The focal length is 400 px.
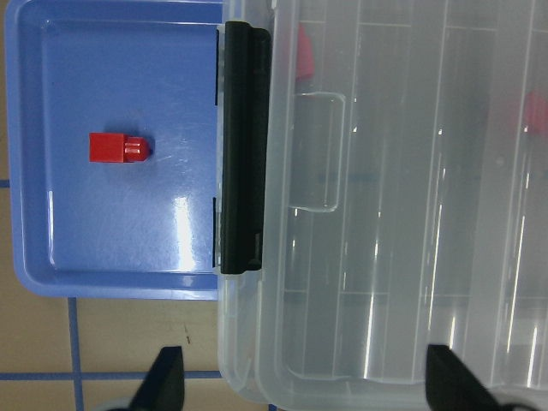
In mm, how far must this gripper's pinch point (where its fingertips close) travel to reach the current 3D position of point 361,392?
182

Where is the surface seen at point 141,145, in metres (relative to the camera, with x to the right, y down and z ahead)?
(-0.148, -0.066, 0.432)

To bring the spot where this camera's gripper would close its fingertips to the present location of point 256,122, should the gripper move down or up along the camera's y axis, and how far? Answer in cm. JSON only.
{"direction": "up", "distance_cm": 11.8}

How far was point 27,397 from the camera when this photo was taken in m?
0.480

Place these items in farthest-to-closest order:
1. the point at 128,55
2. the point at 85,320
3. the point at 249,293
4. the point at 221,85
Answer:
1. the point at 85,320
2. the point at 128,55
3. the point at 249,293
4. the point at 221,85

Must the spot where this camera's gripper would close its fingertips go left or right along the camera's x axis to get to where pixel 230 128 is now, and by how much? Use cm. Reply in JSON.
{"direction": "left", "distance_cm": 4.5}

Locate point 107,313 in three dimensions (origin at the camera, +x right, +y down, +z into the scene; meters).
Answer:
(-0.201, 0.129, 0.468)

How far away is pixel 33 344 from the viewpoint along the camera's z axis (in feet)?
1.551

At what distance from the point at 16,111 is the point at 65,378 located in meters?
0.315

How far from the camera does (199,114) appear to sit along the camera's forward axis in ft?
1.471

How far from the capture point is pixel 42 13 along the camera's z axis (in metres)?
0.423

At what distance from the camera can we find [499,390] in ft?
1.022

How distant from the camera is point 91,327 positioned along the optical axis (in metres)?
0.470

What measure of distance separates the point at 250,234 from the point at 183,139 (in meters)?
0.205

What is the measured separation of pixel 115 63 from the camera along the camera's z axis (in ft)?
1.446

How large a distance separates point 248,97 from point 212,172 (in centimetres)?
18.7

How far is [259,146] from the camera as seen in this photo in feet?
0.947

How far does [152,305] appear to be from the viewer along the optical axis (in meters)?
0.468

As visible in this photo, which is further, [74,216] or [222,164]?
[74,216]

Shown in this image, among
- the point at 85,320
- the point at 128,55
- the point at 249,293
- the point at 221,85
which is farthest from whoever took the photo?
the point at 85,320

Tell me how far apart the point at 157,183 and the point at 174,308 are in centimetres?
14.9

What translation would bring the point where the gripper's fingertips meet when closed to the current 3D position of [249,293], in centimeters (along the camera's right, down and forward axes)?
(-3.3, 0.9, 14.3)

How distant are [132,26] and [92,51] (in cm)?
5.3

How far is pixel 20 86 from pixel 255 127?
0.299 meters

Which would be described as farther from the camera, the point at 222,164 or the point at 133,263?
the point at 133,263

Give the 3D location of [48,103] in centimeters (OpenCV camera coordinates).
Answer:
(-25.8, -11.5, 44.4)

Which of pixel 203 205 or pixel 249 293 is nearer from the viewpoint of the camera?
pixel 249 293
